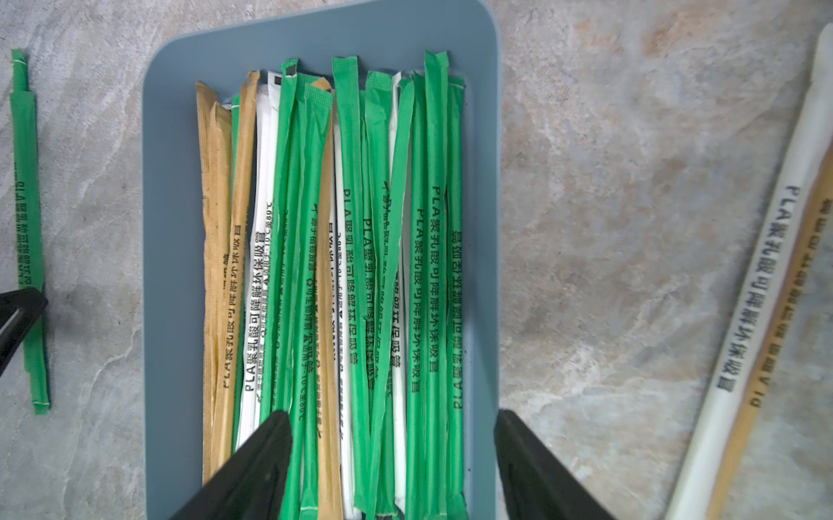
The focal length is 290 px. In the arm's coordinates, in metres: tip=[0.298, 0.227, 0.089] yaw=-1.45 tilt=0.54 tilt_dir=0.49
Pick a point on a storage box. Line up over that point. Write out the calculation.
Storage box: pixel (172, 225)
Where the gripper would land: (429, 368)
Error right in the image ≈ -0.153 m
Error up in the image ≈ 0.071 m
Image right, in the arm's axes = (cos(yaw), sin(yaw)) = (cos(-1.45), sin(-1.45)) = (0.121, -0.993)
Image up, in the arm's axes = (-sin(yaw), cos(yaw)) = (0.993, 0.121)
Move = error right * image right + error up * image up = -0.153 * (0.121, -0.993) + 0.071 * (0.993, 0.121) = (0.052, 0.161) m
Goal = tip + move = (0.298, 0.227) + (0.052, 0.161) = (0.350, 0.388) m
Distance to move = sqrt(0.052^2 + 0.161^2) = 0.169 m
Lined up before the move (within 0.02 m)? 0.169 >= 0.02, so no
